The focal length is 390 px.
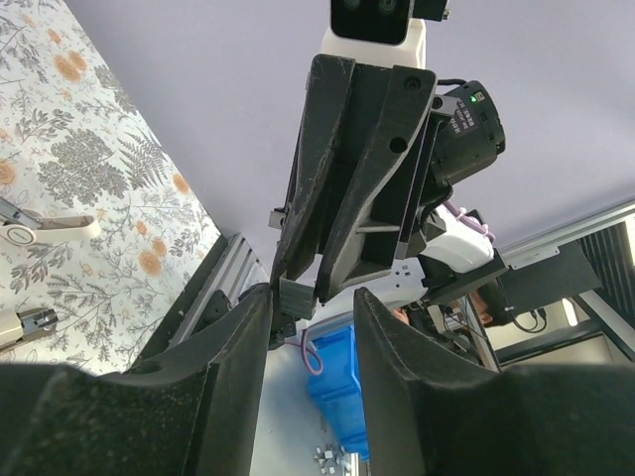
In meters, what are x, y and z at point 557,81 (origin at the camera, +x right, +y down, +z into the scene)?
(0.418, -0.285, 0.671)

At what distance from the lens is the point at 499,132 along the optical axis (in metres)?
0.258

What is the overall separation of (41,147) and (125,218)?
128mm

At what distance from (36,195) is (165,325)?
218mm

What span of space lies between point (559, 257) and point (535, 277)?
0.236 ft

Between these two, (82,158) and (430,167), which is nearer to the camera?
(430,167)

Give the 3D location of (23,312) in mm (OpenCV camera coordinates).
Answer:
(-267, 63, 343)

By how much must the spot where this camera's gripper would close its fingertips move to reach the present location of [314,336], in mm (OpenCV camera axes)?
(-10, 206, 778)

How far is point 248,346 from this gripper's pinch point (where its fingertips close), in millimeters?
51

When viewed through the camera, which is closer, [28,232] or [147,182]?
[28,232]

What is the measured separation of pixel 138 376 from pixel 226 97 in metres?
0.739

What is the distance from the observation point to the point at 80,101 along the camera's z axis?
543 mm

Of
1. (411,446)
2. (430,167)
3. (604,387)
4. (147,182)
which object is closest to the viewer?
(604,387)

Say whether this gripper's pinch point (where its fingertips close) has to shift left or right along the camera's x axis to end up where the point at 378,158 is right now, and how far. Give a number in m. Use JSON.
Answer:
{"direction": "right", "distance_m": 0.029}

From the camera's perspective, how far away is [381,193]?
0.645 ft

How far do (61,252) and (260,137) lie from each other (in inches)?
17.35

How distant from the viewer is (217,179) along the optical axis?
797mm

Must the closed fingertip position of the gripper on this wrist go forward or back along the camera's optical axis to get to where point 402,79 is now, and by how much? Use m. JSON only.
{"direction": "forward", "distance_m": 0.032}

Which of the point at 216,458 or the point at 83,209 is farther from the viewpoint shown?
the point at 83,209

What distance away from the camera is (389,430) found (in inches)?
2.92

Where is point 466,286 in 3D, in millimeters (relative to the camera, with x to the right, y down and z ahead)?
(203, 59, 533)

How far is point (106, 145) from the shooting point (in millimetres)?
557

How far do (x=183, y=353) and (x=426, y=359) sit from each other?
2.00 inches

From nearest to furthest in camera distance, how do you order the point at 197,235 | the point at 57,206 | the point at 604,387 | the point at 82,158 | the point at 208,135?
1. the point at 604,387
2. the point at 57,206
3. the point at 82,158
4. the point at 197,235
5. the point at 208,135

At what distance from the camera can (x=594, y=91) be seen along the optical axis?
677mm

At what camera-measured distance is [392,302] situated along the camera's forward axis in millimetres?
577

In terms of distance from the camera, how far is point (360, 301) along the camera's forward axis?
123mm
